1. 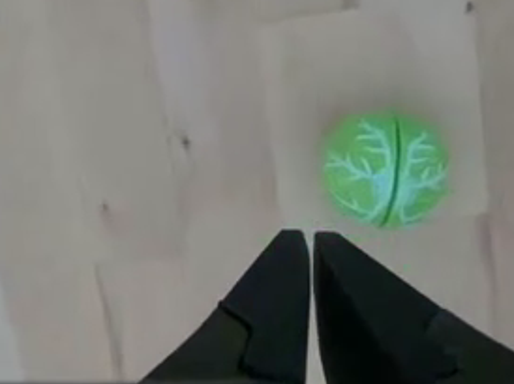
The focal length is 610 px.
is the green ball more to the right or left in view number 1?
Right.

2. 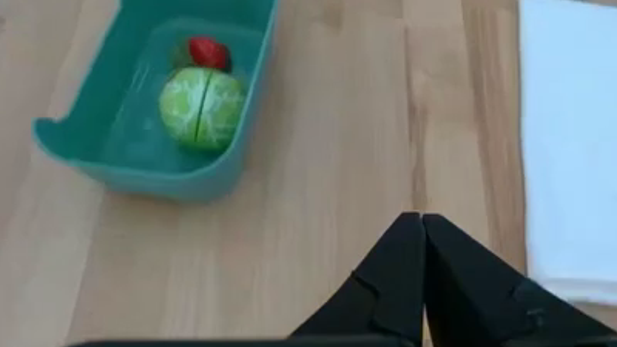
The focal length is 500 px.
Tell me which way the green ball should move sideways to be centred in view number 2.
Right.

